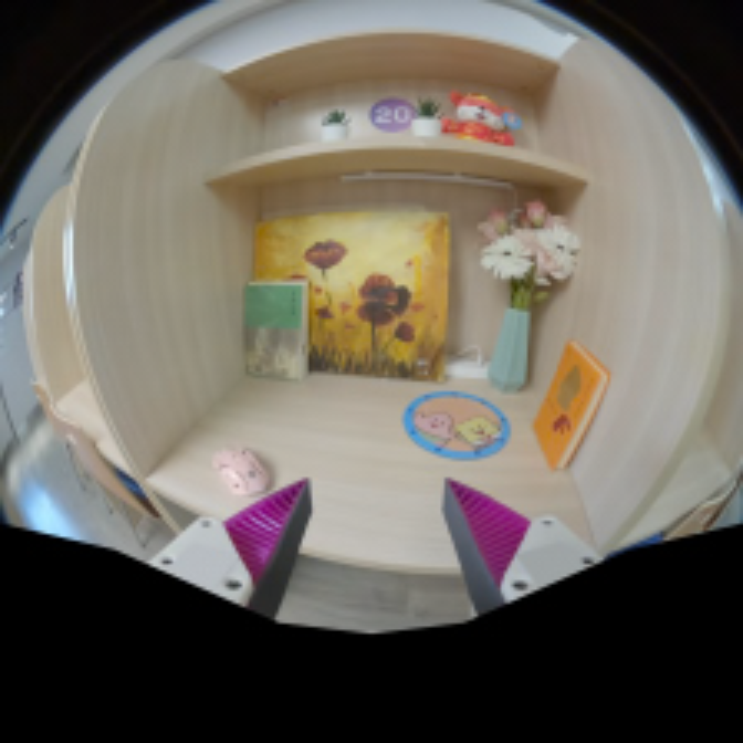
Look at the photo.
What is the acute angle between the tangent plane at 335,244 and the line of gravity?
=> 12°.
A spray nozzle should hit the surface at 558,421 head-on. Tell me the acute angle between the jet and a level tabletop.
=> 6°.
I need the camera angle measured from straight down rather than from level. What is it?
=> 62°.
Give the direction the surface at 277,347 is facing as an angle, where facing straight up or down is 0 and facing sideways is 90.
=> 77°.
